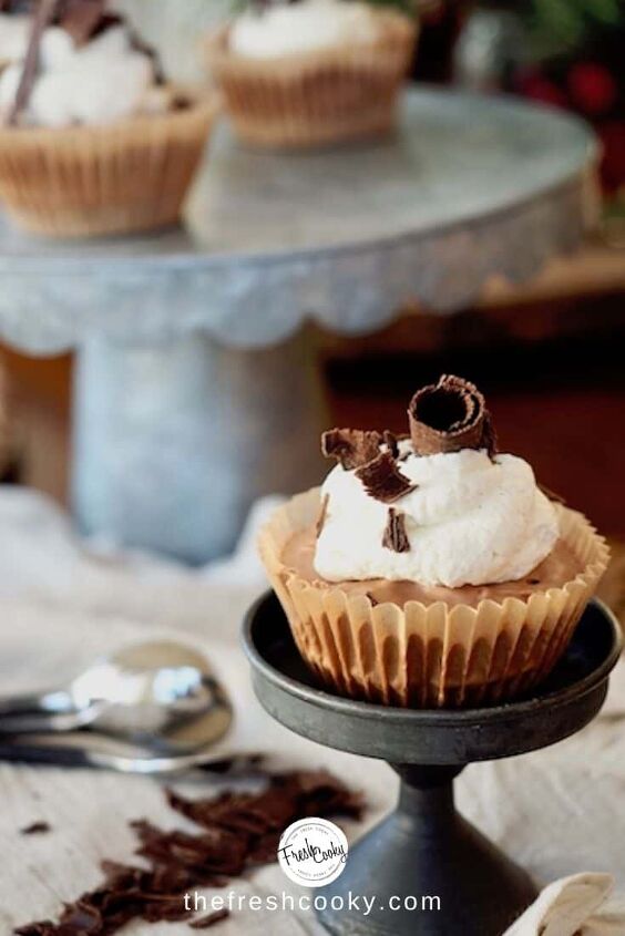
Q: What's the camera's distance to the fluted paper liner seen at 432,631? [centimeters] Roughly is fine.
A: 51 cm
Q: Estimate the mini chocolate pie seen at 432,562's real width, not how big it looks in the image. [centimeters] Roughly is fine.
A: 7 cm
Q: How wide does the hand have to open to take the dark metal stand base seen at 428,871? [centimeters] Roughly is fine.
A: 4 cm
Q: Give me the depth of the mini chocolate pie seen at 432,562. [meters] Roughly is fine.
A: 0.52 m
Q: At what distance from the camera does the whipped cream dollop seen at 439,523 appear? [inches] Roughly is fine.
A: 20 in
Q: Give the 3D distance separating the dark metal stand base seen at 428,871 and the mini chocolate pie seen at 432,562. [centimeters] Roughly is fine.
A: 8 cm
